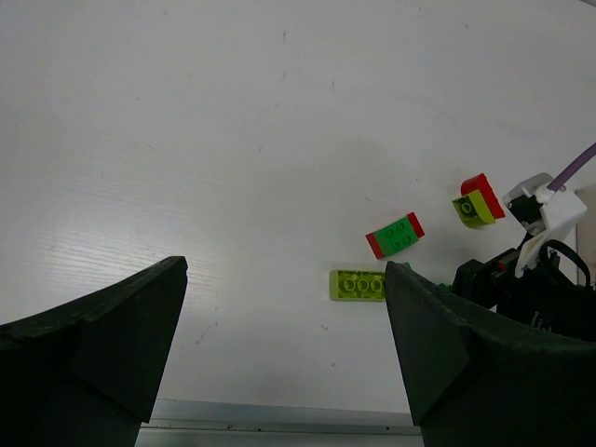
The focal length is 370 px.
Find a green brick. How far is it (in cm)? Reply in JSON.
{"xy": [398, 237], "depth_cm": 40.1}
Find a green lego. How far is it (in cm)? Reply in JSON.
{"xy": [472, 209], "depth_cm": 45.9}
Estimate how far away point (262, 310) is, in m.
0.38
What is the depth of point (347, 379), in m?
0.40
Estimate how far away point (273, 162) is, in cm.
41.7
